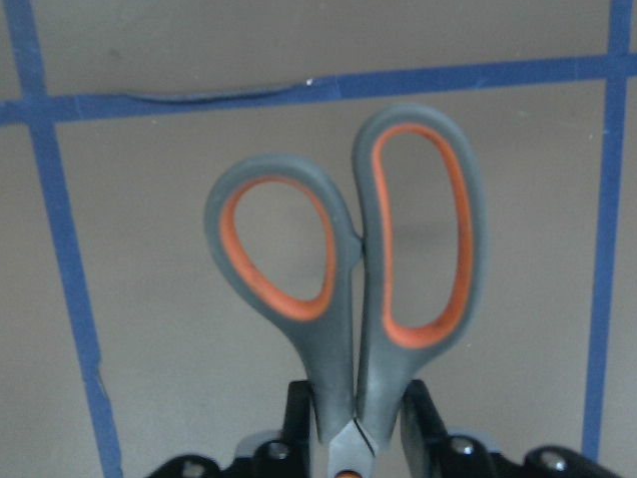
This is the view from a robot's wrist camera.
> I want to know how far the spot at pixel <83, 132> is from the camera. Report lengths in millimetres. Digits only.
186
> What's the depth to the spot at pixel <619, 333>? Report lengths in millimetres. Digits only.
226
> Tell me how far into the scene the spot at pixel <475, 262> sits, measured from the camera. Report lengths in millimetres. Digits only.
202
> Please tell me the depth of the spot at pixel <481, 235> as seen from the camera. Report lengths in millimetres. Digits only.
201
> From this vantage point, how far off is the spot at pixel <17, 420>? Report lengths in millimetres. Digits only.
210
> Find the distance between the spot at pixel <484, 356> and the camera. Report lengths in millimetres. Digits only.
223
